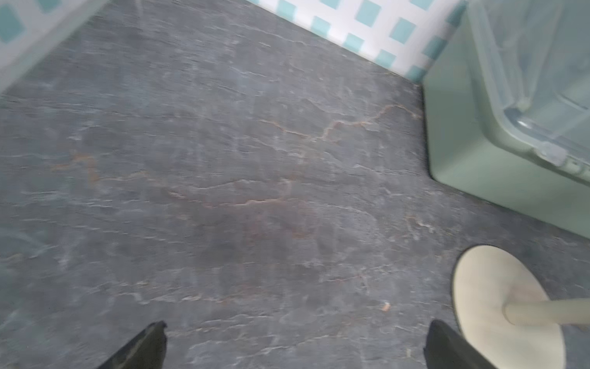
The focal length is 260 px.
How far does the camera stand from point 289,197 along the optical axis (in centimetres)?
26.5

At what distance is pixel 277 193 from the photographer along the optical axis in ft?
0.86

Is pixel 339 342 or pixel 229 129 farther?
pixel 229 129

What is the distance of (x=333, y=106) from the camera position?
0.34 meters

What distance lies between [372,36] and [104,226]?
17.06 inches

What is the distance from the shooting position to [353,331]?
224 millimetres

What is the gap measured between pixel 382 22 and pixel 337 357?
0.42 metres

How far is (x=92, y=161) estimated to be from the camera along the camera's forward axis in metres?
0.23

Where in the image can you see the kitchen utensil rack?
(484, 353)

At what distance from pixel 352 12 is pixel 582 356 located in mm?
499

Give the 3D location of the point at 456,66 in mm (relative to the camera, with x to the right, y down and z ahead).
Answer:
(201, -137, 326)

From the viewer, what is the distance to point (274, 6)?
423mm

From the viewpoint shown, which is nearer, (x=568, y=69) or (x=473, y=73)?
(x=568, y=69)

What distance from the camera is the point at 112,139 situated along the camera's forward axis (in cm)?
23.9

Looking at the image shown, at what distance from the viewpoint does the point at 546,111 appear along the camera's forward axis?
0.22m

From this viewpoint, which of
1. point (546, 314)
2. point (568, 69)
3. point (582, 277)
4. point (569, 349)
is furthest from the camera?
point (582, 277)

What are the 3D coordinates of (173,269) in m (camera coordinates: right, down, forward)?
(-0.097, 0.064, 0.206)

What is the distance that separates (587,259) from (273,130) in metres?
0.46
